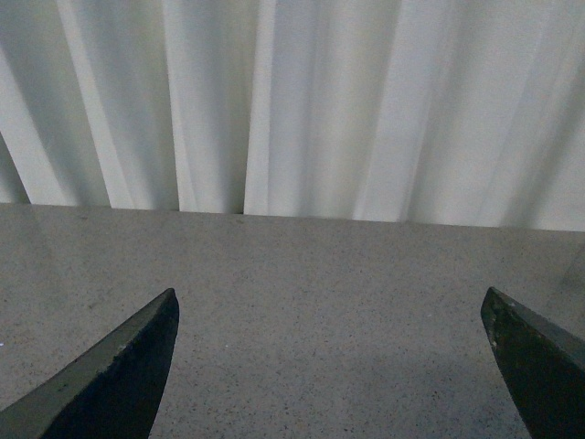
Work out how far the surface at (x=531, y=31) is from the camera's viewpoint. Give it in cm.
48.0 centimetres.

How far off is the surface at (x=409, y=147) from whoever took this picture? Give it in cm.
58.7 centimetres.

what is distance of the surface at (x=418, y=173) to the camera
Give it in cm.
63.4 centimetres.

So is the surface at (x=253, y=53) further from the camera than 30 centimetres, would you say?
Yes.

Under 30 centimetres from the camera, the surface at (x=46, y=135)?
No.

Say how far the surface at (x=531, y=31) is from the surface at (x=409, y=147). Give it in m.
0.213 metres.

